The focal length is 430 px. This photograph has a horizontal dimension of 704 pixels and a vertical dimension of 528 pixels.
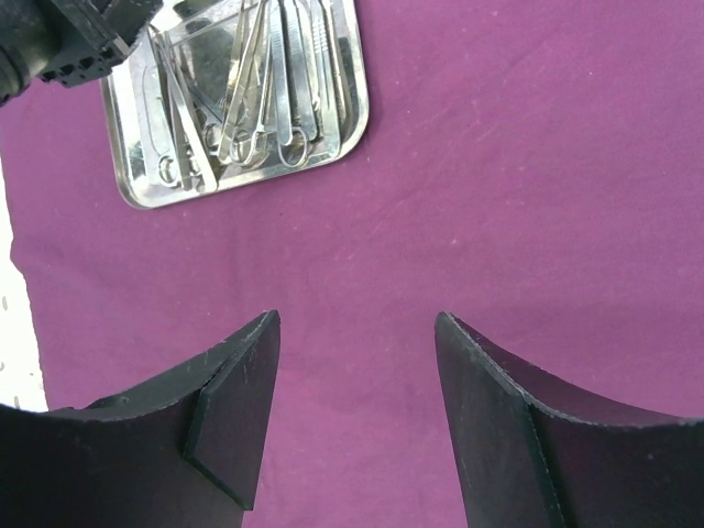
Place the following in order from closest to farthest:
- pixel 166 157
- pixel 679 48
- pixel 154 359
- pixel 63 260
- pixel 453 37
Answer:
pixel 679 48 < pixel 453 37 < pixel 166 157 < pixel 154 359 < pixel 63 260

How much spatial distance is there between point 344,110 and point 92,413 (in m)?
0.262

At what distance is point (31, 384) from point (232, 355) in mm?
533

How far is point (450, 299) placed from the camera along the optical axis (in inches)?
10.80

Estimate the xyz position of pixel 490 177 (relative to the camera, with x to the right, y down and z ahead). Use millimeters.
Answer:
(77, -56, 258)

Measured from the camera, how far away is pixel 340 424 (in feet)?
1.040

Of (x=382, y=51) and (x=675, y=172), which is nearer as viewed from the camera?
(x=675, y=172)

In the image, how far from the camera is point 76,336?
1.454 ft

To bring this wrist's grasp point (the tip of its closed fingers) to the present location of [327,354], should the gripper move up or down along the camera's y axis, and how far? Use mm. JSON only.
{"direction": "down", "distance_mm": 43}

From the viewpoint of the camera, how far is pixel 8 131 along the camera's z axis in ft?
1.505

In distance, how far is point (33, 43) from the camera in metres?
0.232

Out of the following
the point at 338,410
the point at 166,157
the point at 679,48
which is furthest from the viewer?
the point at 166,157

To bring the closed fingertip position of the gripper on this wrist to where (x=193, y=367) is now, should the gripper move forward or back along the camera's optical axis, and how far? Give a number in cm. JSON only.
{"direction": "back", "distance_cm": 5.5}

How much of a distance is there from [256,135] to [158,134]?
4.03 inches

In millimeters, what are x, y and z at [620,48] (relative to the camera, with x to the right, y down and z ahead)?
(137, -117, 225)

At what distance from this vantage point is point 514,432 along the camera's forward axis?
7.4cm

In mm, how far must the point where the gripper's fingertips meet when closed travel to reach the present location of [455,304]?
138

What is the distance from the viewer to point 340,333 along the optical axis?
30.9 centimetres

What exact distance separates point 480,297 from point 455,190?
0.067 m

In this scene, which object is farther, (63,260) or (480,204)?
(63,260)

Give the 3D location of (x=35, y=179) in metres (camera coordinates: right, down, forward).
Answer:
(-0.340, -0.095, 0.447)

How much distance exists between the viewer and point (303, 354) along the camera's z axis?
324mm

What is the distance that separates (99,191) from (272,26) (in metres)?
0.230

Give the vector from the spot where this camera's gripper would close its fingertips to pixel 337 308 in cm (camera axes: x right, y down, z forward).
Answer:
(-1.5, 0.9, 15.9)

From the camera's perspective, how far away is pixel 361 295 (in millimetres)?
300

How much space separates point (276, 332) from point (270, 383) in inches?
0.71
